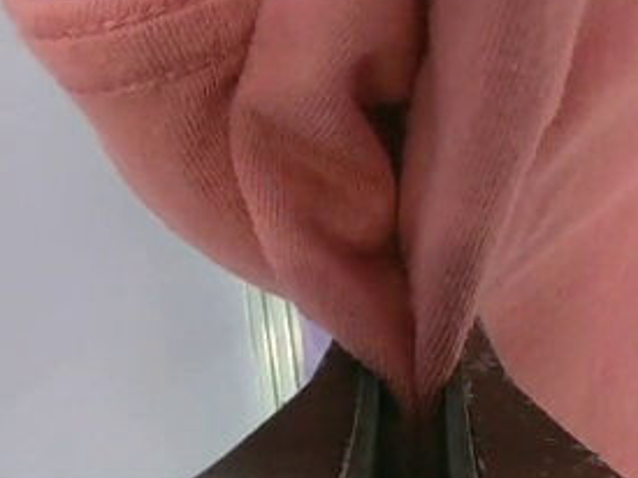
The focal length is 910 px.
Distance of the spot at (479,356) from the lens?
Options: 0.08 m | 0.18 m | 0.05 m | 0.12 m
0.12 m
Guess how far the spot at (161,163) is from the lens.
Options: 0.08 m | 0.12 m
0.12 m
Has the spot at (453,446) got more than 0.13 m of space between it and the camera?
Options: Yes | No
No
